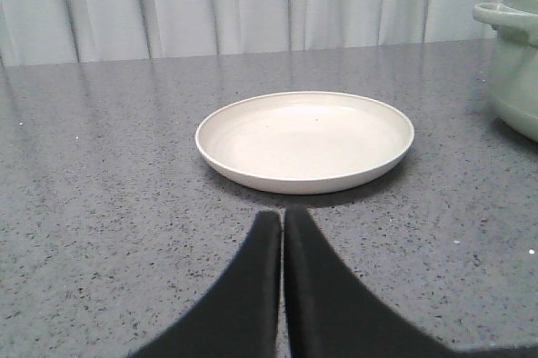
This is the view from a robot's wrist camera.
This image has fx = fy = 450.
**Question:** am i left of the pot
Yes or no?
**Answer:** yes

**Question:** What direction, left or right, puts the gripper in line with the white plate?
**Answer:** right

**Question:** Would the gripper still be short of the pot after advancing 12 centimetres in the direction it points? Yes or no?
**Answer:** yes

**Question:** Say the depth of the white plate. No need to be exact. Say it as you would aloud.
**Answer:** forty-four centimetres

